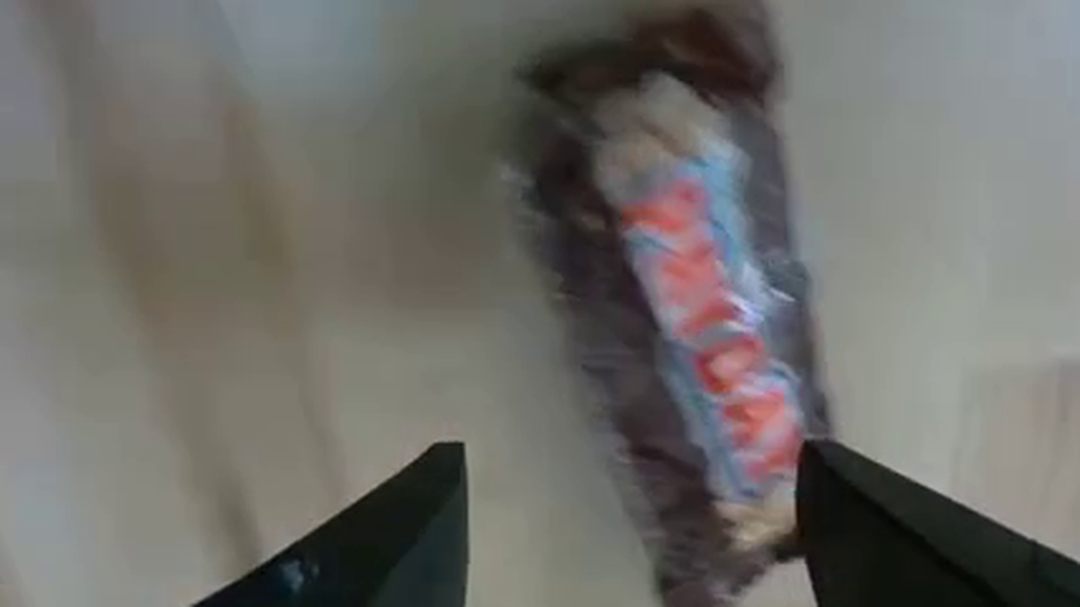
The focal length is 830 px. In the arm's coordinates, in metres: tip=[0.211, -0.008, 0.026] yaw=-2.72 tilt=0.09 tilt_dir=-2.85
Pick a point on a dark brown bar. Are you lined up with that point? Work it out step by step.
Dark brown bar: pixel (689, 297)
Going straight down, the gripper lands at: (631, 411)
Offset right in the picture ≈ 0.009 m
Offset up in the picture ≈ 0.019 m
Picture right, in the arm's axes = (cos(yaw), sin(yaw)) = (cos(-2.72), sin(-2.72)) = (-0.912, -0.409)
Picture up, in the arm's axes = (-sin(yaw), cos(yaw)) = (0.409, -0.912)
Move = offset right * picture right + offset up * picture up = 0.009 * (-0.912, -0.409) + 0.019 * (0.409, -0.912) = (0.000, -0.021) m
New position = tip + move = (0.211, -0.008) + (0.000, -0.021) = (0.211, -0.029) m
Distance to move = sqrt(0.000^2 + (-0.021)^2) = 0.021 m
Lined up (within 0.02 m)? 0.021 >= 0.02, so no
